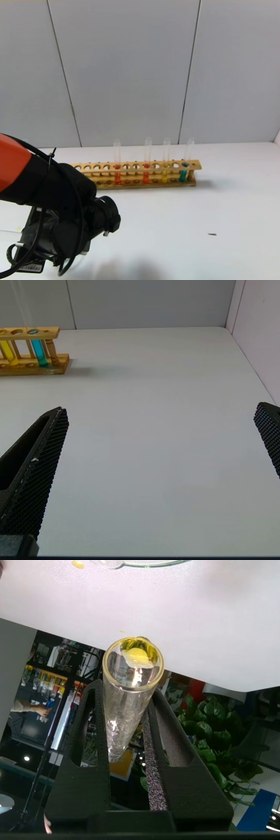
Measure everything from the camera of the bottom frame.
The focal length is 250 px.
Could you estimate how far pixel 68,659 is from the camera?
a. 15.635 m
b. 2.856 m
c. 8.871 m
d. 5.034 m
b
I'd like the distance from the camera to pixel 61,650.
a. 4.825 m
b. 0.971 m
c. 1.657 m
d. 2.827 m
d
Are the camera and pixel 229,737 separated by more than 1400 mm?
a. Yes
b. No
a
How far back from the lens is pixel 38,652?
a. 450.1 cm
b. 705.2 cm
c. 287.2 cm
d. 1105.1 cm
c
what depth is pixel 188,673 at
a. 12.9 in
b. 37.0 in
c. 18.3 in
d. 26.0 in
c
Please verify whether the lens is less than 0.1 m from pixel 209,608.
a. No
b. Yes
a
